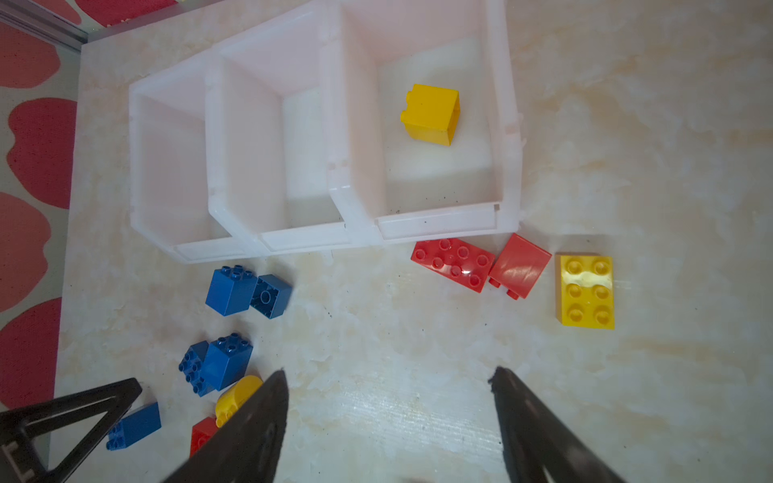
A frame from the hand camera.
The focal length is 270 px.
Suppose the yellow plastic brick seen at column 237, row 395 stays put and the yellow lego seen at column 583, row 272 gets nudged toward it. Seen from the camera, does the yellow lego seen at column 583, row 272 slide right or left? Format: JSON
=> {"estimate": "left"}
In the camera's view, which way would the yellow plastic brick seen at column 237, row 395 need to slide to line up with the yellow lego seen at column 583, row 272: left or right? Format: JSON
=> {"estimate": "right"}
